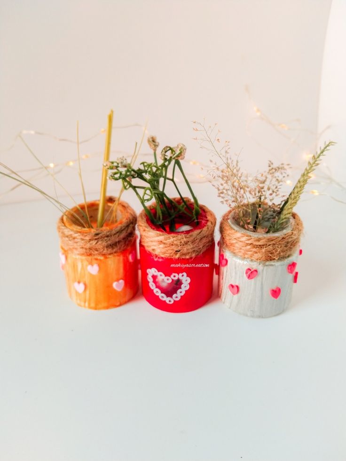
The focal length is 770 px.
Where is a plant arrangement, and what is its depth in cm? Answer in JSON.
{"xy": [255, 229], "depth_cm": 60.8}
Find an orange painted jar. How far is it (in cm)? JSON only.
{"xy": [99, 255], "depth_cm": 60.3}
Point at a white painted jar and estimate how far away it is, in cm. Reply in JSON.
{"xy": [259, 269], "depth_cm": 59.0}
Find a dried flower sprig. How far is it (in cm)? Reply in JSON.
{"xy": [252, 189], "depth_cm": 59.7}
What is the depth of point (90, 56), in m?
0.767
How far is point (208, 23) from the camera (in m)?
0.783
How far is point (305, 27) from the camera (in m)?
0.813
